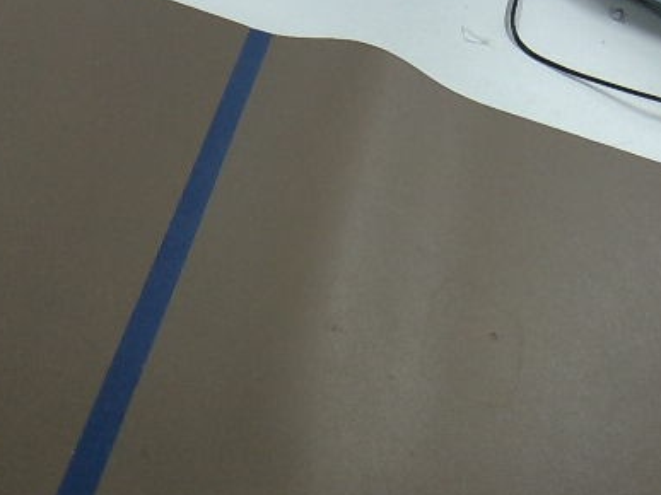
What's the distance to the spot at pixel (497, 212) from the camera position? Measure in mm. 325 mm
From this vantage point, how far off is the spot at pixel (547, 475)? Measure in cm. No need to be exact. 27 cm
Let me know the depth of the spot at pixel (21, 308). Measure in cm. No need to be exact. 26 cm
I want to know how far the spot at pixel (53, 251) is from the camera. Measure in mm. 277 mm
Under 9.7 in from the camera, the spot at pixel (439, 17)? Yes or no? No
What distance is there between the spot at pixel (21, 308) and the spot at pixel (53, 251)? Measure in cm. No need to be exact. 2 cm
